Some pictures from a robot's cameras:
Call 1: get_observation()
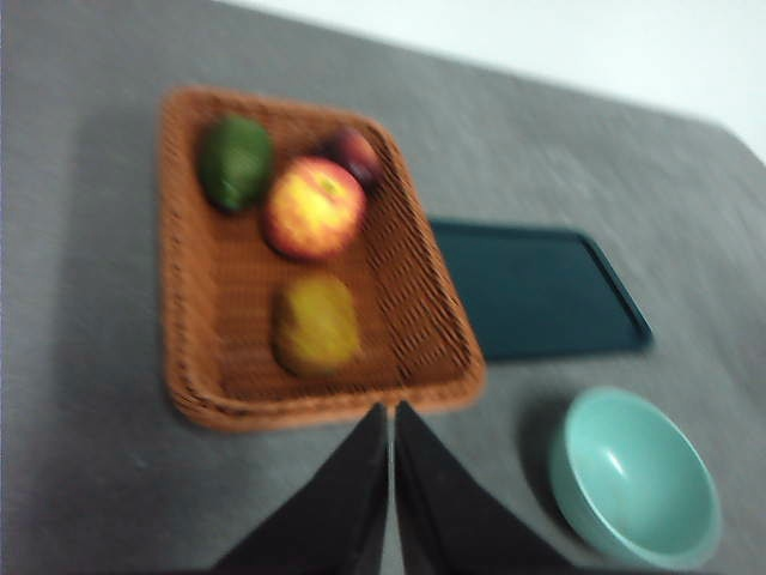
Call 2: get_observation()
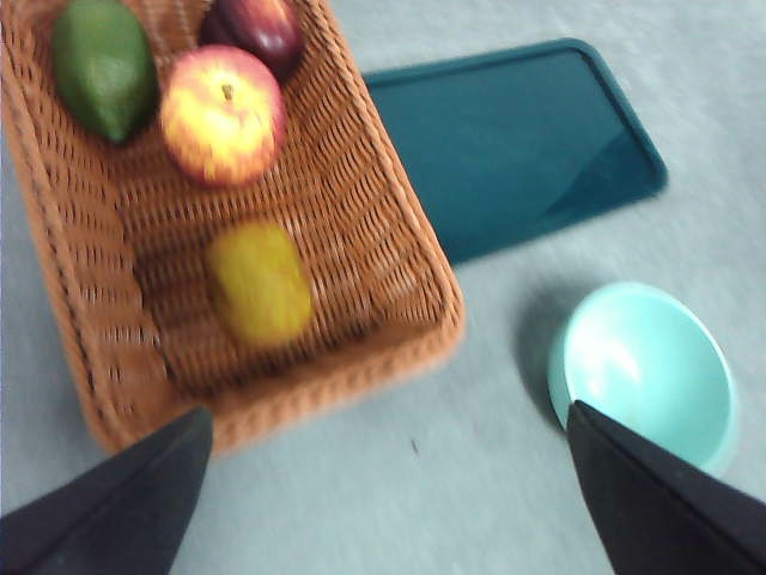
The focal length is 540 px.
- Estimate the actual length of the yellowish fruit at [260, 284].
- ~69 mm
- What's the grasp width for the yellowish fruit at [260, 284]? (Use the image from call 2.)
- ~48 mm
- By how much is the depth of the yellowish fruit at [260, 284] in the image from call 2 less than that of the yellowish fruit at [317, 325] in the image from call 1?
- 54 mm
